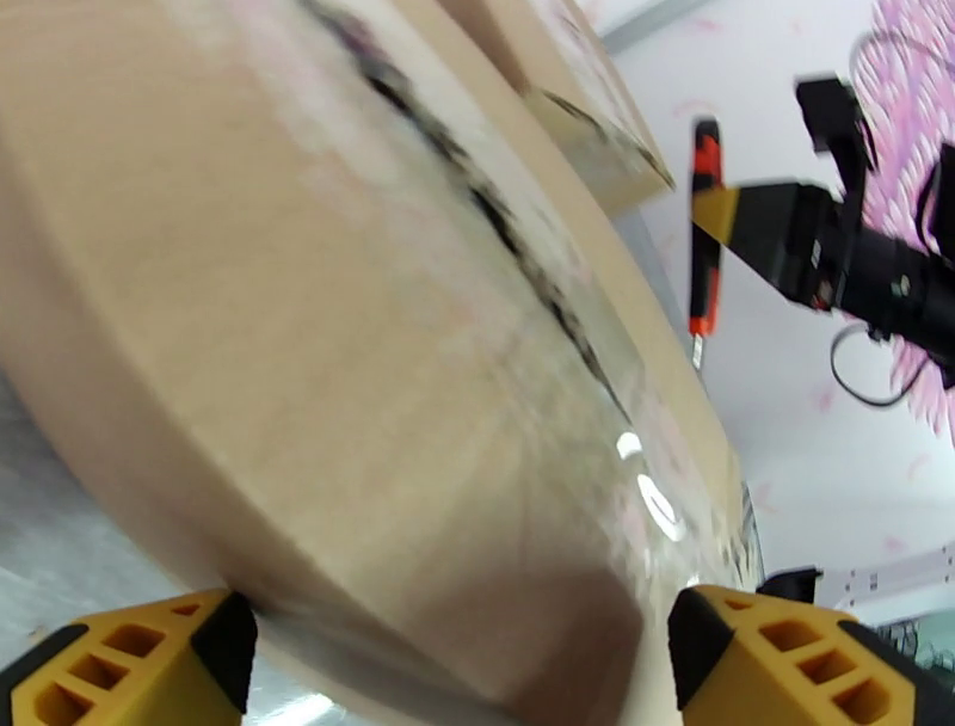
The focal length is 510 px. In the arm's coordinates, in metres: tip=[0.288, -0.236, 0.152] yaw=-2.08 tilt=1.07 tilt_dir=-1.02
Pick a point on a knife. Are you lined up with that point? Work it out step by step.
Knife: pixel (704, 269)
Where the gripper would land if it went straight down: (246, 581)
Offset right in the image ~ 0.186 m
Offset up in the image ~ 0.169 m
Image right, in the arm's axes = (cos(yaw), sin(yaw)) = (cos(-2.08), sin(-2.08)) = (-0.487, -0.873)
Image up, in the arm's axes = (-sin(yaw), cos(yaw)) = (0.873, -0.487)
Move = offset right * image right + offset up * image up = 0.186 * (-0.487, -0.873) + 0.169 * (0.873, -0.487) = (0.057, -0.245) m
Goal = tip + move = (0.288, -0.236) + (0.057, -0.245) = (0.345, -0.481) m
Distance to move = sqrt(0.057**2 + (-0.245)**2) = 0.252 m
Lined up (within 0.02 m)? 0.252 >= 0.02, so no
